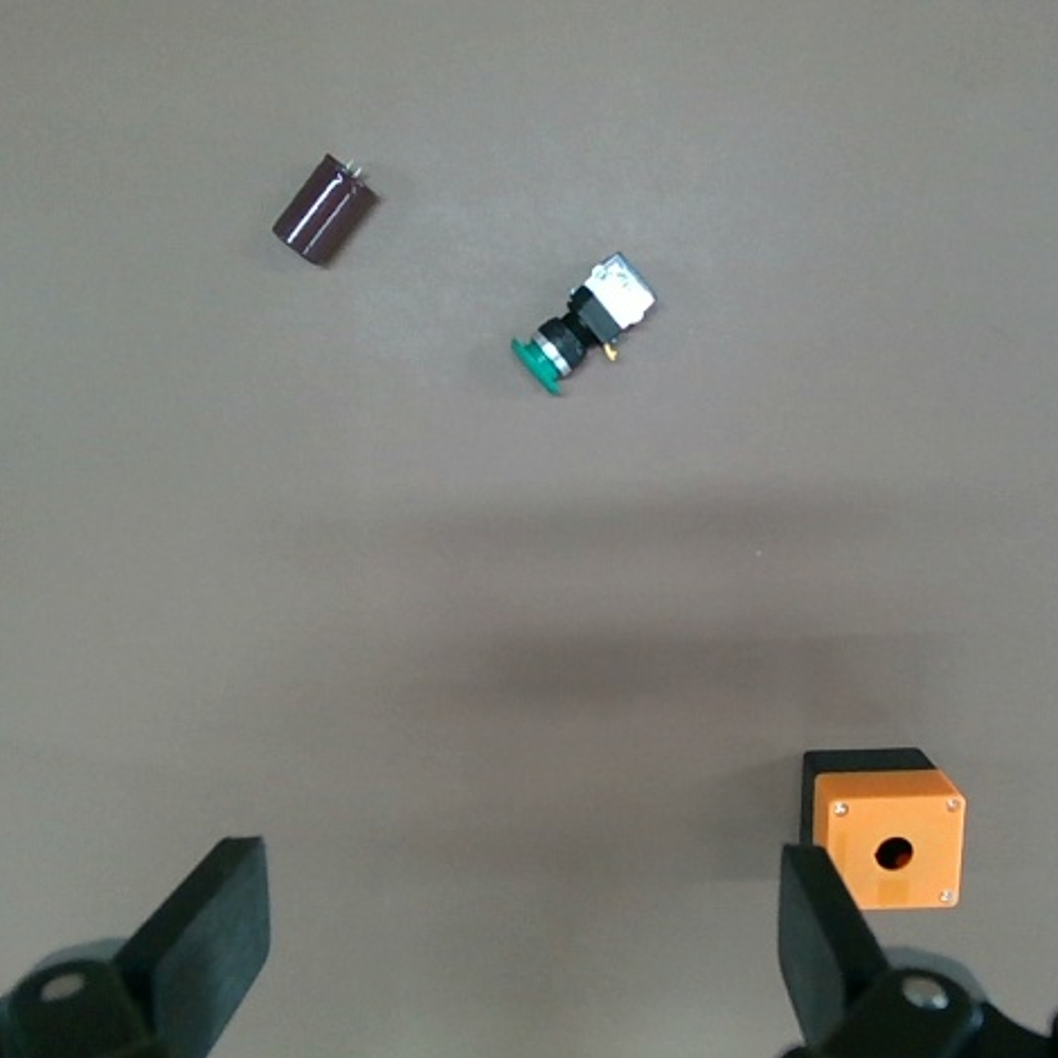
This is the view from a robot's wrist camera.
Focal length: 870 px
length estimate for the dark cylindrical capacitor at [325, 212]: 5.5 cm.
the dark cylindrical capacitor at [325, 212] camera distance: 45.9 cm.
